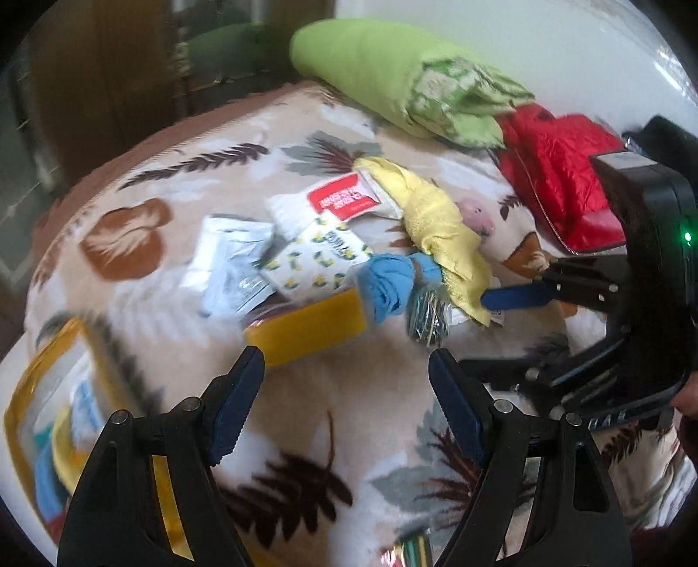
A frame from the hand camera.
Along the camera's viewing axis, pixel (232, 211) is 10 inches out.
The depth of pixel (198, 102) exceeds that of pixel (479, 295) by 16 inches.
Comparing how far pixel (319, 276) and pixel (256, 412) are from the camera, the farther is pixel (319, 276).
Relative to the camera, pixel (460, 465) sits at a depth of 6 inches.
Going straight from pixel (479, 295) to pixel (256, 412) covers 8 inches.
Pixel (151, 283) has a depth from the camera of 8 inches.
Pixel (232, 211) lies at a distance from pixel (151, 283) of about 4 inches.
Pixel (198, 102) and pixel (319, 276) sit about 33 inches from each other.
